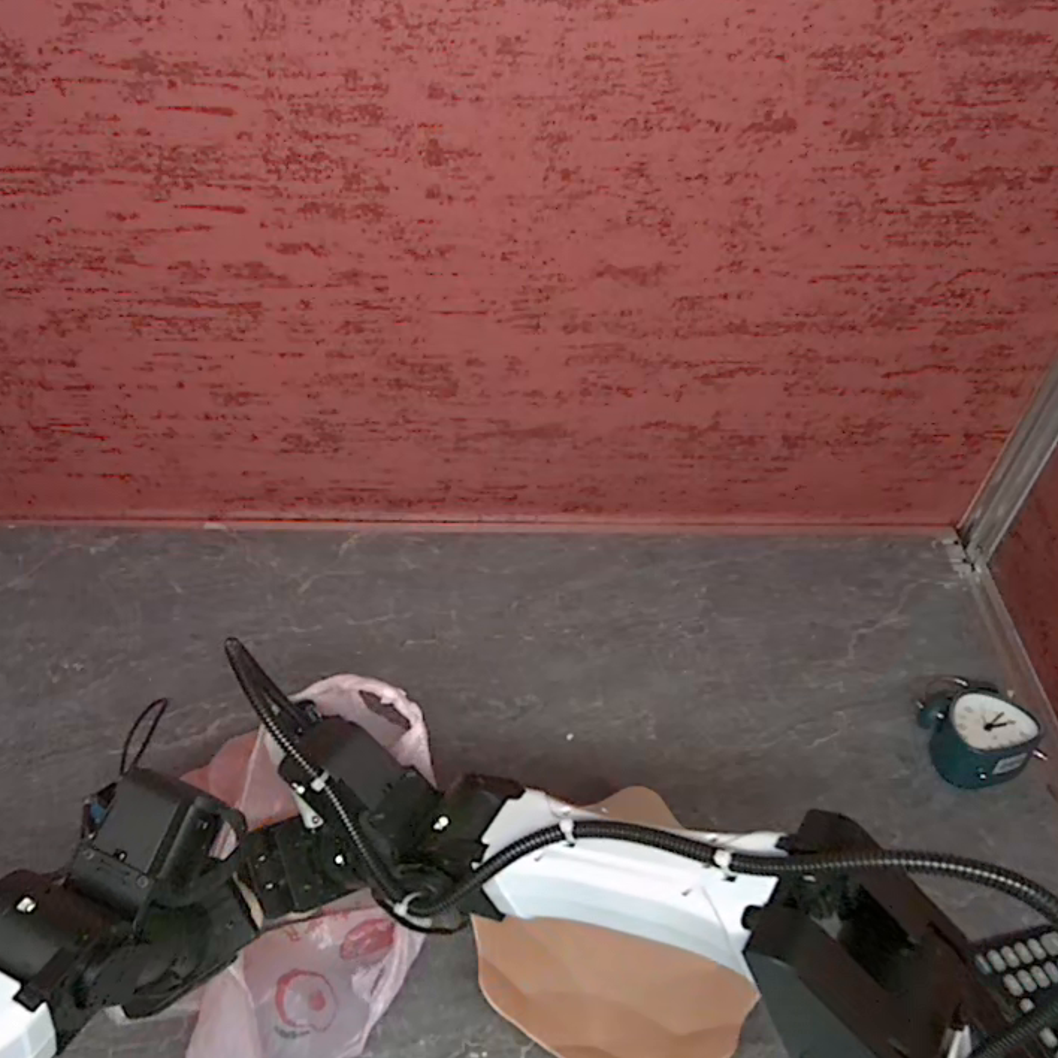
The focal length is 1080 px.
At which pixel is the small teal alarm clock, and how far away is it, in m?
(982, 735), 1.018 m
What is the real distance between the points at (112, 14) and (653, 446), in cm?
66.1
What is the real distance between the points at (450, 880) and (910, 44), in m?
0.75
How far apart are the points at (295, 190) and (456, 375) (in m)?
0.25
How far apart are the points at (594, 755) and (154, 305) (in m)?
0.61
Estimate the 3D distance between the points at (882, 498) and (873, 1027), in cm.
88.4
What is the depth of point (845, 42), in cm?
85.8
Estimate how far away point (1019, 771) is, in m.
1.02
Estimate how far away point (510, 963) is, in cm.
87.0
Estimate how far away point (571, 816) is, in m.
0.62
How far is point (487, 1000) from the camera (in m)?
0.83
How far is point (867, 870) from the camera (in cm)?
52.9
